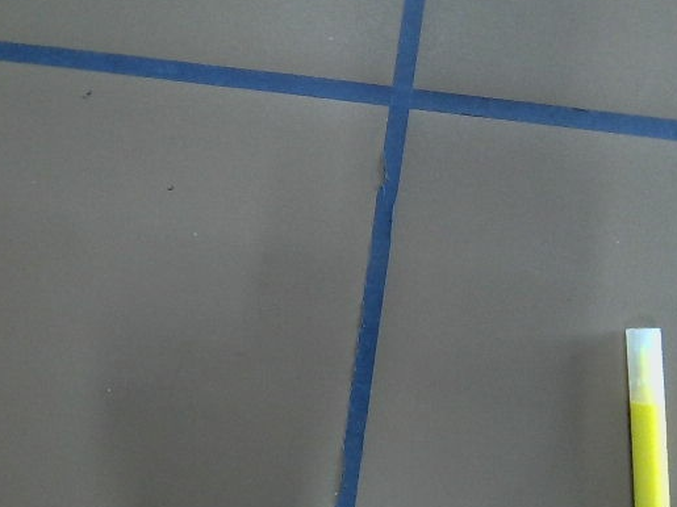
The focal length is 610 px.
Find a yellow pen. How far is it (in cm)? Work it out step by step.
Location: (648, 417)
Opposite edges: (632, 469), (667, 467)
Size in pixels = √((667 − 632)² + (469 − 467)²) = 35 px
Actual size ≈ 1.6 cm
Depth = focal length × actual size ÷ size in pixels = 610 × 1.6 ÷ 35 = 27.9 cm
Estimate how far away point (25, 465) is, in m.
0.311
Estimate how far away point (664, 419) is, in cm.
29.7
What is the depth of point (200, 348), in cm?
30.9
